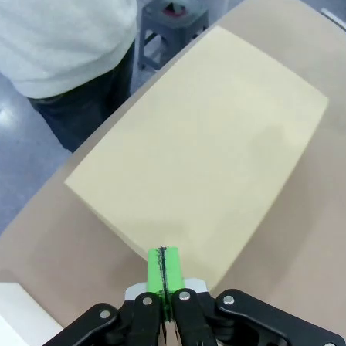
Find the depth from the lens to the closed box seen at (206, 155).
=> 33.9 centimeters.
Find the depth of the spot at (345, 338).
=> 37.2 centimeters.
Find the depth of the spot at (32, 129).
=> 141.7 centimeters.
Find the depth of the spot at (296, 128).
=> 35.5 centimeters.
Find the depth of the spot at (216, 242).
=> 30.8 centimeters.
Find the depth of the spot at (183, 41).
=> 124.8 centimeters.
